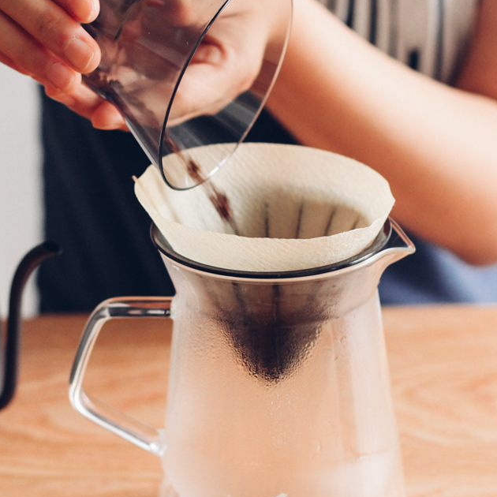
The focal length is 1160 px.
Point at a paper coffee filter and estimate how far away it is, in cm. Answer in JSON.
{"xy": [270, 207], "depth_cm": 57.3}
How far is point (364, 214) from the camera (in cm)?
54.0
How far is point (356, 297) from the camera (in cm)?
51.8
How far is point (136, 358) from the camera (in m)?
0.729
